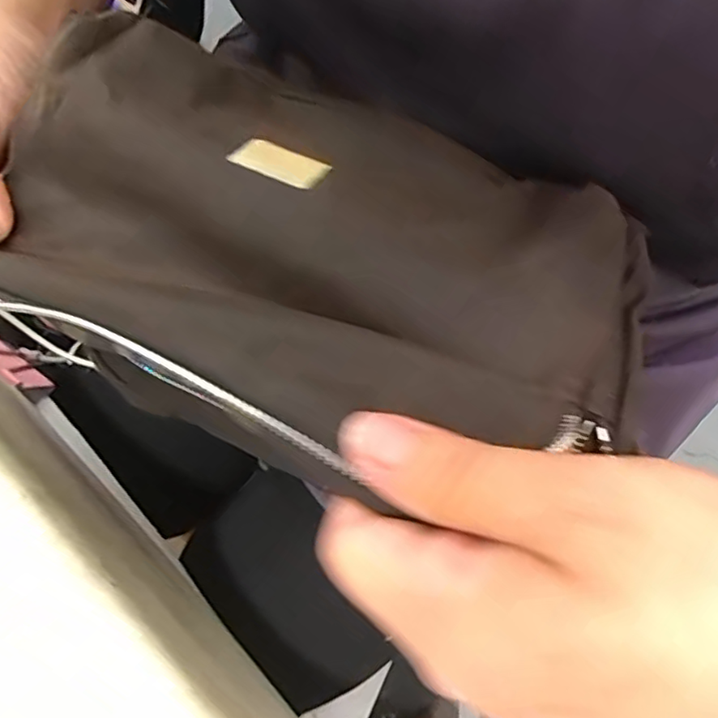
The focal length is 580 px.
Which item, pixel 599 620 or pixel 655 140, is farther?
pixel 655 140

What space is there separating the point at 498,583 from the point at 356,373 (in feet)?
0.234

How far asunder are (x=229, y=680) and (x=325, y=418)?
15.1 centimetres

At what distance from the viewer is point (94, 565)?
244mm

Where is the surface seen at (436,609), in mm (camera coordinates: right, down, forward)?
(16, 51, 115)

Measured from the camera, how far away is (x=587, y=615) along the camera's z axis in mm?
98

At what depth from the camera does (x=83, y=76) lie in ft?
0.730

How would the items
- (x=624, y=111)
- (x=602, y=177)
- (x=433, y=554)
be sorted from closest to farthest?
(x=433, y=554)
(x=624, y=111)
(x=602, y=177)

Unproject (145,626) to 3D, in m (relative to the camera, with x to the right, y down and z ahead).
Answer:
(-0.080, 0.104, 0.237)

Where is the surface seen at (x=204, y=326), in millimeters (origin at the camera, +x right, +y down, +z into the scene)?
(-43, -9, 178)

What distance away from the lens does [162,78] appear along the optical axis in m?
0.224

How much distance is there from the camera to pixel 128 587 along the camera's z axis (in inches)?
9.60

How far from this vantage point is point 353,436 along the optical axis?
0.138 metres

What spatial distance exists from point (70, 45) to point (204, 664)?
23.8 cm

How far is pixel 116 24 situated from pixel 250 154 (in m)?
0.089

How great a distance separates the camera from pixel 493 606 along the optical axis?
10.8 centimetres

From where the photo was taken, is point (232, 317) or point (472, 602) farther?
point (232, 317)

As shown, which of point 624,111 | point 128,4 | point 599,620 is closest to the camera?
point 599,620

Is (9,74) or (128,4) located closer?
(9,74)

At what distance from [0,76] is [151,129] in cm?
8.1

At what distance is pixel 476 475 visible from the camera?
0.403ft

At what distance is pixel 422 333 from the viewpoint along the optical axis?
0.165 m
